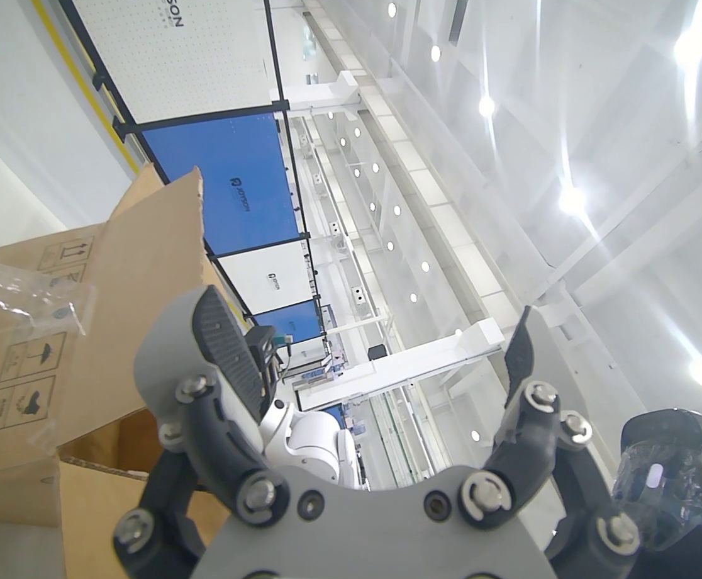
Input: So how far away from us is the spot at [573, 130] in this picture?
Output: 12ft
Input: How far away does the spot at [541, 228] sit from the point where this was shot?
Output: 14ft
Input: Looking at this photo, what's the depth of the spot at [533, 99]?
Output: 13ft
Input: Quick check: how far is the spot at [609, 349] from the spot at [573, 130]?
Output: 10ft
